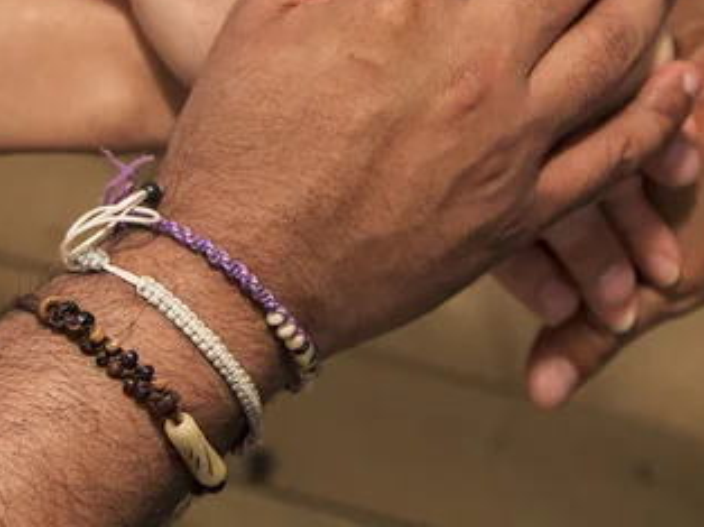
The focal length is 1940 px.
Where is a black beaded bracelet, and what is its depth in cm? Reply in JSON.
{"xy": [133, 384], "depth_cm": 45.7}
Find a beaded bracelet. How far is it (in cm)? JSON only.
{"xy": [151, 218], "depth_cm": 47.9}
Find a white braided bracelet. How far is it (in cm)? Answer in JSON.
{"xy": [189, 330], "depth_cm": 46.4}
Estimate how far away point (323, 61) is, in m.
0.500
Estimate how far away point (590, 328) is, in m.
0.630
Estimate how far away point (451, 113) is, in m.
0.505
